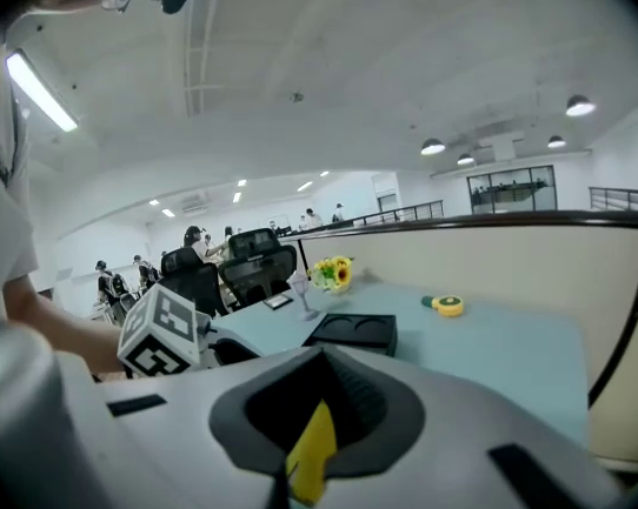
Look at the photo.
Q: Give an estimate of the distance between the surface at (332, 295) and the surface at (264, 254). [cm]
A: Approximately 52 cm.
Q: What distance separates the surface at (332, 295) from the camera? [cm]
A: Approximately 85 cm.
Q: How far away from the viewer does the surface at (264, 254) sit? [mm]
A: Approximately 1101 mm.
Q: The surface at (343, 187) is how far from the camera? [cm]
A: Approximately 584 cm.
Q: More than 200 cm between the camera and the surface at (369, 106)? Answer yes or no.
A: Yes.
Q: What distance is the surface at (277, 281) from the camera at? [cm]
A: Approximately 124 cm.
